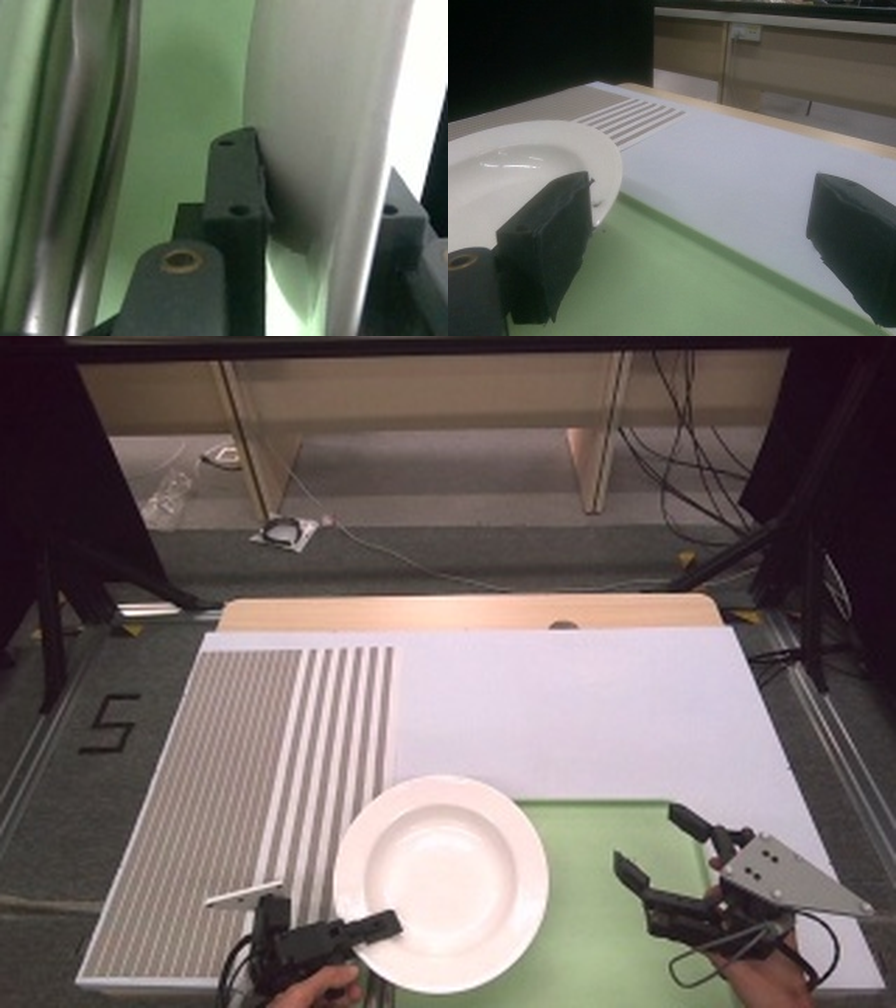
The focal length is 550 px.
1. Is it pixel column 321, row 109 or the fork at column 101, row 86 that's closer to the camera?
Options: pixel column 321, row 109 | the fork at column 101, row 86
pixel column 321, row 109
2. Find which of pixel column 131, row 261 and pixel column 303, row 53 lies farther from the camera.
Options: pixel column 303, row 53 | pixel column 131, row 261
pixel column 131, row 261
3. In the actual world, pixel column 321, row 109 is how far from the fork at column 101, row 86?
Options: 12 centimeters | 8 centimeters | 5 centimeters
5 centimeters
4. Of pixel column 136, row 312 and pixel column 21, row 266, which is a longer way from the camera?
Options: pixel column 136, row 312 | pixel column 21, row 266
pixel column 21, row 266
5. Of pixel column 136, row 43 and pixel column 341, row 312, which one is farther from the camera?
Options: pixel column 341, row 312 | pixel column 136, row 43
pixel column 136, row 43
